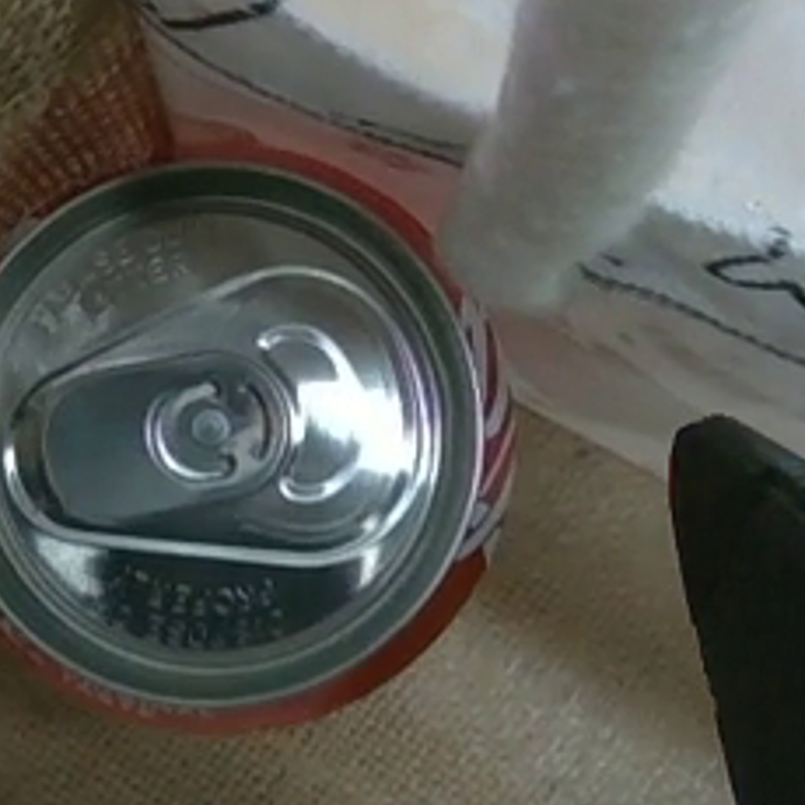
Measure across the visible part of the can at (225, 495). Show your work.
Physical size ~ 5.5 cm
Edge pixels: (225, 162), (225, 729)
Size in the image = 729 - 162 = 567 px
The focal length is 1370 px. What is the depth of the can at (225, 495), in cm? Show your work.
Distance from the camera = focal length * physical size / size in the image = 1370 * 5.5 / 567 = 13.3 cm
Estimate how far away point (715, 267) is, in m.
0.107
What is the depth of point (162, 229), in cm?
13.5
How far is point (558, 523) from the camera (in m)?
0.246
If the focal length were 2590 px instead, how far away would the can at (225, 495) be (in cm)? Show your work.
Distance from the camera = focal length * physical size / size in the image = 2590 * 5.5 / 567 = 25.1 cm
